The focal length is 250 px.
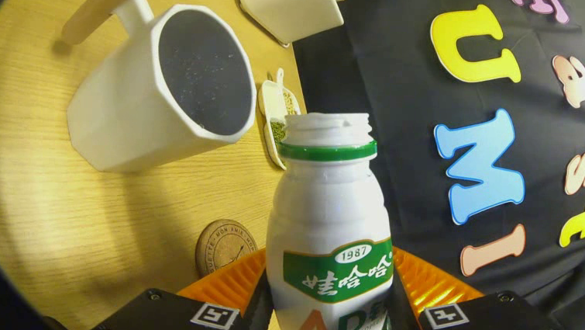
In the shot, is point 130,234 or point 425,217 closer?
point 130,234

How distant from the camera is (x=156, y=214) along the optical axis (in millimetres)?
207

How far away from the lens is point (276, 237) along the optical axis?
98 mm

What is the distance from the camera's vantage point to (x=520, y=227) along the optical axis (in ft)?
2.02

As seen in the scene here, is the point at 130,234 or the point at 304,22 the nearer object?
the point at 130,234

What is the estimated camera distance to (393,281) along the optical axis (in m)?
0.10

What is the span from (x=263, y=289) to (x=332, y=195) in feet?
0.20

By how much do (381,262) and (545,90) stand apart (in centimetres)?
105.4

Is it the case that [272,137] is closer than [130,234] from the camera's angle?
No

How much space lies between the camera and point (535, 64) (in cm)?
54.2

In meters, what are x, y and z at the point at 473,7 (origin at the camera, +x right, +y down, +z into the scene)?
(0.659, -0.690, 0.595)

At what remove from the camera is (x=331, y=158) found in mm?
86

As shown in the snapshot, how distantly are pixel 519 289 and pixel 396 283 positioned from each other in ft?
3.80

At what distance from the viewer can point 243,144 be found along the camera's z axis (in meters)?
0.39

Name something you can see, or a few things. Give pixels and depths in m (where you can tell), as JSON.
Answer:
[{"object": "white plastic bottle", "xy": [328, 231], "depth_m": 0.087}, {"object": "white faceted cup", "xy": [141, 108]}, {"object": "round cork coaster", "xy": [222, 246]}]

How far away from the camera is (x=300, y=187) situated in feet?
0.30

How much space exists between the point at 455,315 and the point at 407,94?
0.80 m

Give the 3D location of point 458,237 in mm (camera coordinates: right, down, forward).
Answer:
(545, 298, 694)
